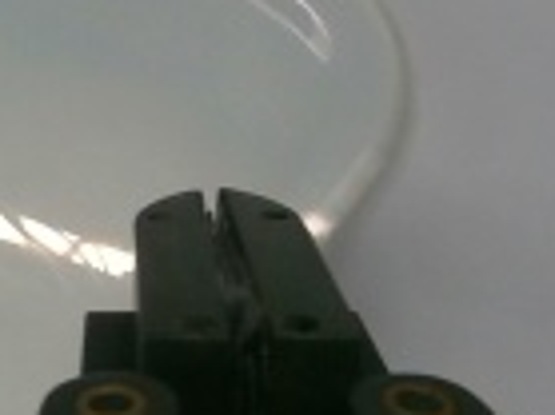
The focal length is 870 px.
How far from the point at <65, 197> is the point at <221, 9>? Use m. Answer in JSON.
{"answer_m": 0.065}
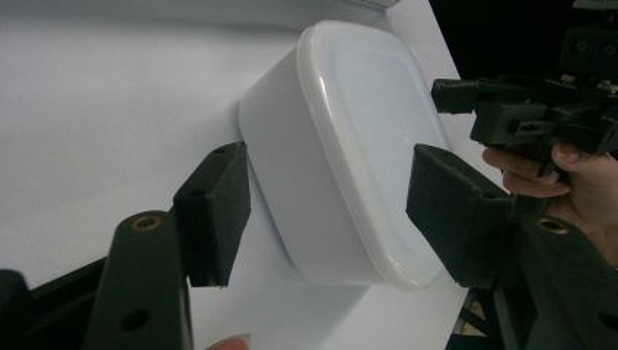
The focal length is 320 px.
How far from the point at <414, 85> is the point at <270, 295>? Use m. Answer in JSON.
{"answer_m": 0.142}
